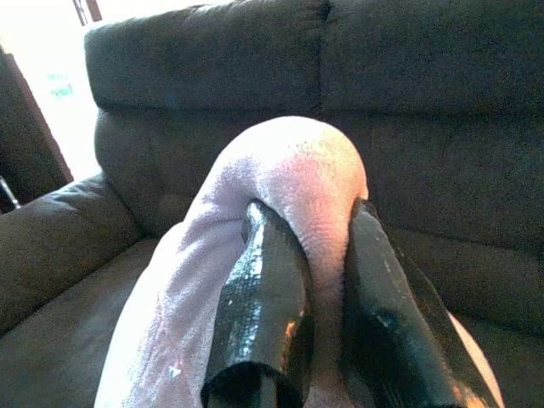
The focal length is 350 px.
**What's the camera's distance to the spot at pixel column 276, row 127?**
around 90 mm

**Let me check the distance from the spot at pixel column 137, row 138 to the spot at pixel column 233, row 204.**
around 782 mm

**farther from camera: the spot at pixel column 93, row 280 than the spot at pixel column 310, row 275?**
yes

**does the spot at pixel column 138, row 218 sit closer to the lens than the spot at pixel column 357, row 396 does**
no

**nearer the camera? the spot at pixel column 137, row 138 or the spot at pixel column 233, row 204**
the spot at pixel column 233, row 204

